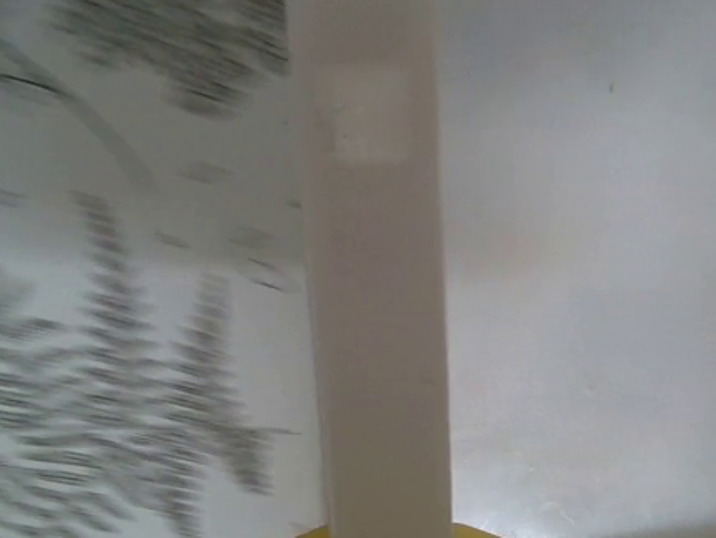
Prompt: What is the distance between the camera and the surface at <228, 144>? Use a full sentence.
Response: As far as I can tell, the surface at <228, 144> is 12.8 cm from the camera.

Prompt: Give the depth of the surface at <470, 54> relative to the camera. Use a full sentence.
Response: The range from the camera to the surface at <470, 54> is 12.7 cm.

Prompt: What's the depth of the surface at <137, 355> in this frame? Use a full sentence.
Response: The z-distance from the camera to the surface at <137, 355> is 13.4 cm.

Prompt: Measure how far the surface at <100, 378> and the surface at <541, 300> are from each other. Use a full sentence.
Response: The real-world distance between the surface at <100, 378> and the surface at <541, 300> is approximately 9.4 cm.

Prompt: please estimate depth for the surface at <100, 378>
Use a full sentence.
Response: As far as I can tell, the surface at <100, 378> is 13.5 cm from the camera.

